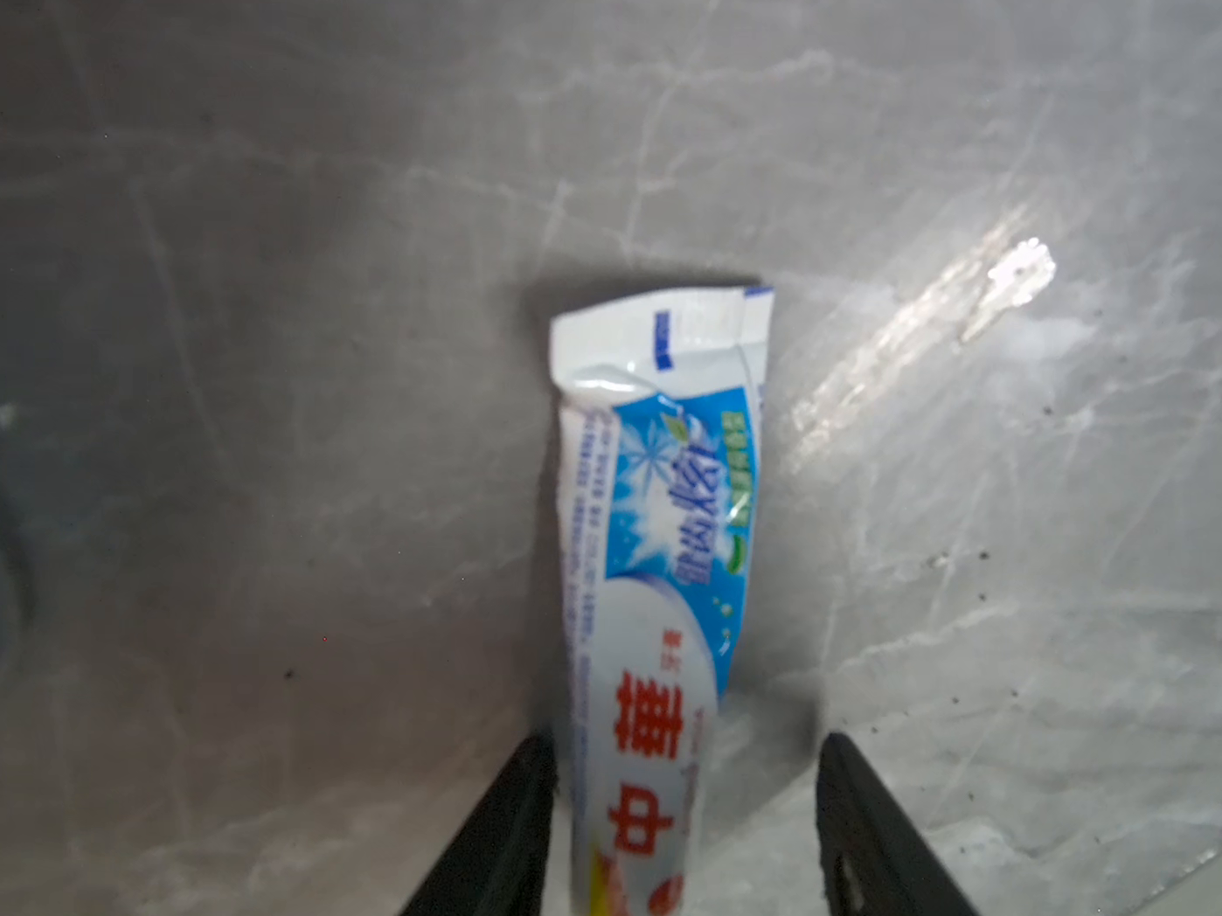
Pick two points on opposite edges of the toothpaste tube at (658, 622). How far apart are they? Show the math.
Physical size ≈ 2.4 cm
Opposite edges: (564, 615), (741, 629)
Size in pixels = sqrt((741 - 564)^2 + (629 - 615)^2) = 178 px
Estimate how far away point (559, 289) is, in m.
0.073
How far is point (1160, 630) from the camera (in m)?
0.100
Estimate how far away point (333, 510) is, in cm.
8.0
